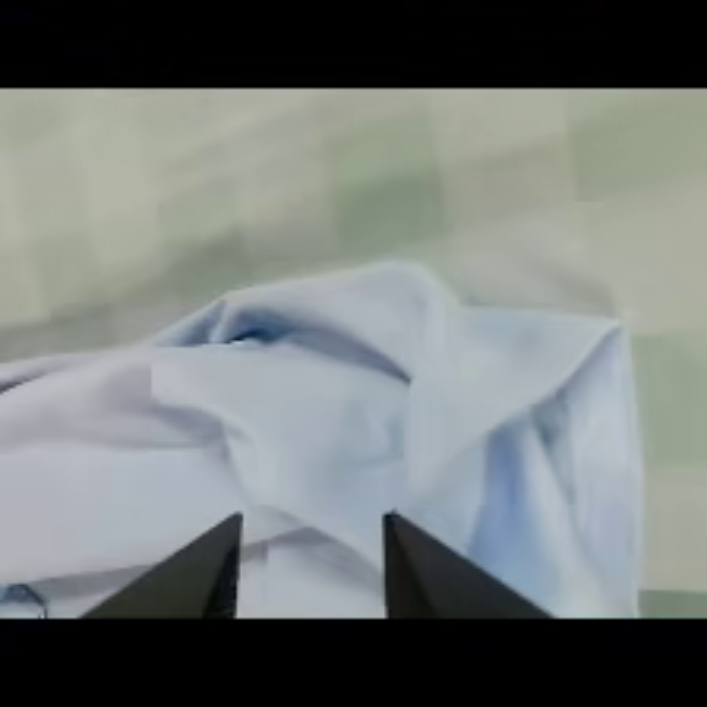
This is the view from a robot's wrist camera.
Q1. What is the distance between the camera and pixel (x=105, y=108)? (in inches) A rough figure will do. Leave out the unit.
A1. 12

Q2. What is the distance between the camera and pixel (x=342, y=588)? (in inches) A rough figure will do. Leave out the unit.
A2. 11

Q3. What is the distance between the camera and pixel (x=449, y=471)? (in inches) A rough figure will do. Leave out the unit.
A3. 9

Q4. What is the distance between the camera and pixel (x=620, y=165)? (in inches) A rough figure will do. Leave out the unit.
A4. 8

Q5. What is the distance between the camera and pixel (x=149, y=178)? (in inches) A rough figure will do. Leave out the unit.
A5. 11

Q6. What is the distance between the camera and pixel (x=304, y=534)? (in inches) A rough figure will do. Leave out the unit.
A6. 11

